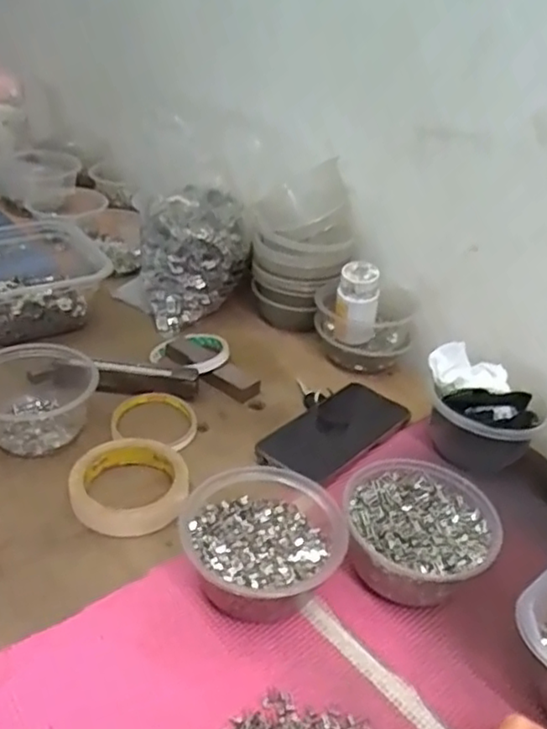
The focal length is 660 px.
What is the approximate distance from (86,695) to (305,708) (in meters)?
0.14

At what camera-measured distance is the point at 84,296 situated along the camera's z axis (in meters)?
0.73

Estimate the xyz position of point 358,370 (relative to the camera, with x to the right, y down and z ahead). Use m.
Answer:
(0.095, 0.007, 0.741)

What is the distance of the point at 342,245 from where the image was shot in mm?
754

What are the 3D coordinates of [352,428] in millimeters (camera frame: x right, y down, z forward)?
(93, 75, 779)

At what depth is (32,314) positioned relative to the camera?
0.72 m

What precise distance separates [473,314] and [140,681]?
47.7 centimetres

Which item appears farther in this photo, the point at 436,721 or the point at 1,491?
the point at 1,491

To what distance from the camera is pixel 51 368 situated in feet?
2.13

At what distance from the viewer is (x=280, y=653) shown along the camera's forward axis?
44.2 cm

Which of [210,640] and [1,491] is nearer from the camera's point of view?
[210,640]

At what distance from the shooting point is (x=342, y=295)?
695 mm

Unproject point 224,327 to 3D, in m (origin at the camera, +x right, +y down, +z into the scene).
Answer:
(-0.059, -0.044, 0.799)

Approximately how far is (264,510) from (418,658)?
0.15 meters

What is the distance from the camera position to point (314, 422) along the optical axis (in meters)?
0.79

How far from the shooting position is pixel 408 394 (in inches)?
29.26

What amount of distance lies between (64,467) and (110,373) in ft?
0.40

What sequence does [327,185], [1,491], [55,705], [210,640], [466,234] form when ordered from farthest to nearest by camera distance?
[327,185]
[466,234]
[1,491]
[210,640]
[55,705]

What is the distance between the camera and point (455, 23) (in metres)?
0.64

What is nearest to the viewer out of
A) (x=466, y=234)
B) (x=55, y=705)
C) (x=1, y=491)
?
(x=55, y=705)

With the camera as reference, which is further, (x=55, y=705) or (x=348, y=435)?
(x=348, y=435)

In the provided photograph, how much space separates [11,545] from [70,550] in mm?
46

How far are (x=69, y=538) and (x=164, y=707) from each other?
0.17m
